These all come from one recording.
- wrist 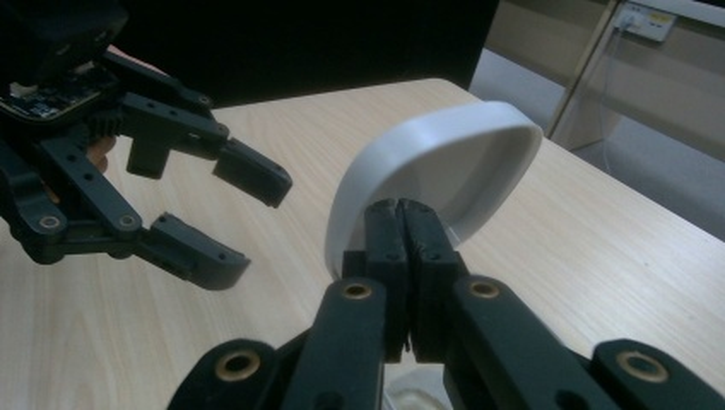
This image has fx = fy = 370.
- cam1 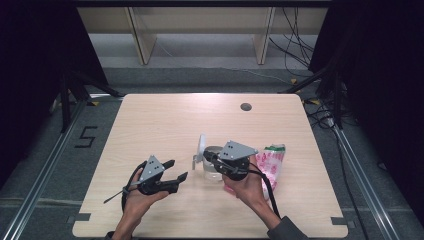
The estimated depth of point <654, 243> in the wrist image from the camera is 0.359 m.
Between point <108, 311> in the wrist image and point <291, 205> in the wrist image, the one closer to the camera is point <108, 311> in the wrist image.
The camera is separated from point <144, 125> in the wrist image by 0.181 m.
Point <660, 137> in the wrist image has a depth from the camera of 2.061 m.
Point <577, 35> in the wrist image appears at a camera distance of 1.454 m.
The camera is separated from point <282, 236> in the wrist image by 0.305 m.
